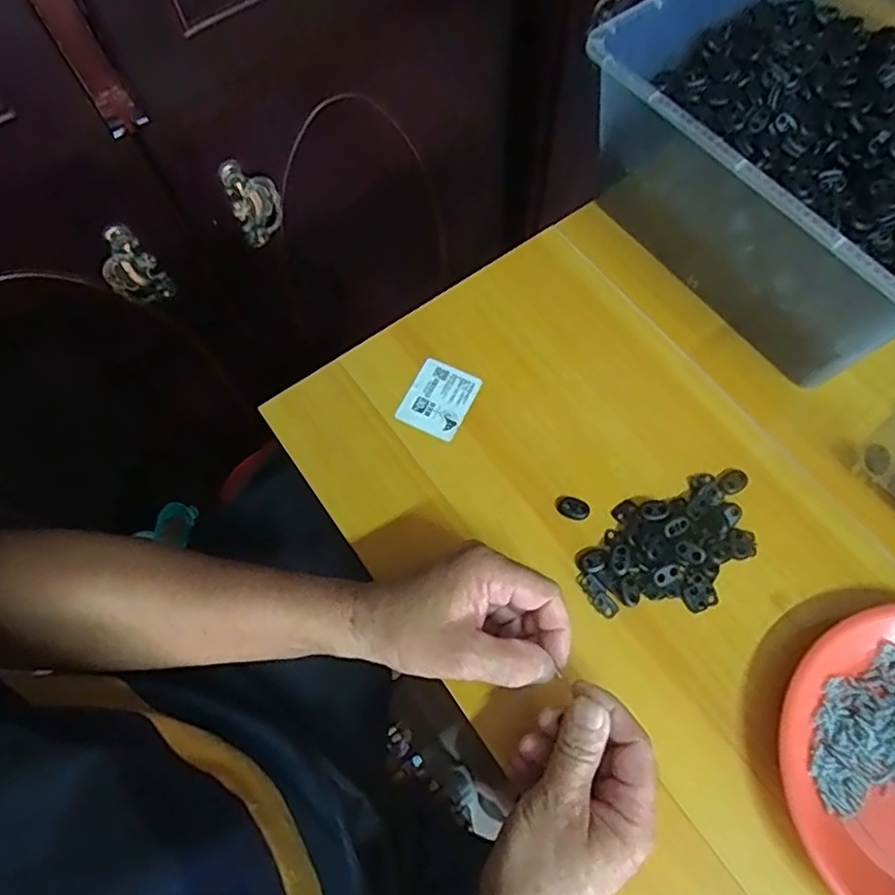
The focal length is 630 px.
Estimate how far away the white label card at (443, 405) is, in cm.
49.0
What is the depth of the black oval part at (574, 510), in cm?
44.9
